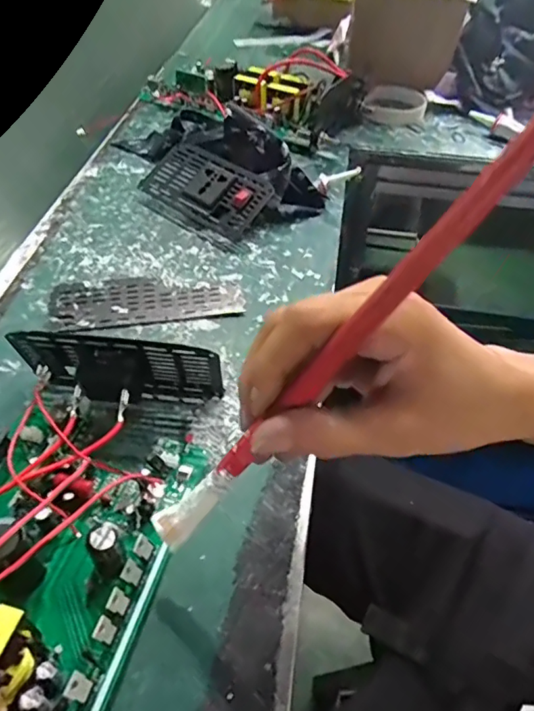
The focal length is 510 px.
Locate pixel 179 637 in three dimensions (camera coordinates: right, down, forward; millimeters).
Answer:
(-45, 147, 268)

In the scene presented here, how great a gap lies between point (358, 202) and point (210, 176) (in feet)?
0.83

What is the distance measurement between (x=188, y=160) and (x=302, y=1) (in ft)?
1.67

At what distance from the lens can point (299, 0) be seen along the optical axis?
0.84m

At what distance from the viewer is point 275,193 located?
491 millimetres

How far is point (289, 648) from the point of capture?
269 mm

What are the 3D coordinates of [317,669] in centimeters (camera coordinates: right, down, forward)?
(8.4, 52.2, 85.4)

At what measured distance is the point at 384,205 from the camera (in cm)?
67.5

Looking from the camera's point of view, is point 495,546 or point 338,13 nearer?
point 495,546

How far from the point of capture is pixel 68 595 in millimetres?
273

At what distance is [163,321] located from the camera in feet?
1.36

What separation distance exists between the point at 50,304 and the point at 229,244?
166mm

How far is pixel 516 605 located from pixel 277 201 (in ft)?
1.33

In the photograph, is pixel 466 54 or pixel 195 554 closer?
pixel 195 554

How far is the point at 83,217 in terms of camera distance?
0.50 m

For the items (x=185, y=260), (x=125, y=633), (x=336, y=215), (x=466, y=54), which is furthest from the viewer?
(x=466, y=54)

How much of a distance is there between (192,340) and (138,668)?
222mm

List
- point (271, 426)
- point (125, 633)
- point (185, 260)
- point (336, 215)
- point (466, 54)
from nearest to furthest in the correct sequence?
point (271, 426)
point (125, 633)
point (185, 260)
point (336, 215)
point (466, 54)

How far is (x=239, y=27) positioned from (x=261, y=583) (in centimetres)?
88.3

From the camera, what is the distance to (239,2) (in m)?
0.93

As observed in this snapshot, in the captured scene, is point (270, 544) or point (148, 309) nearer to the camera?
point (270, 544)

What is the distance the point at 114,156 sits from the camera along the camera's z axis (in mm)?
581

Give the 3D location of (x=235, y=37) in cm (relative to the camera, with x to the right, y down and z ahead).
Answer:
(-5.1, -51.9, 83.8)
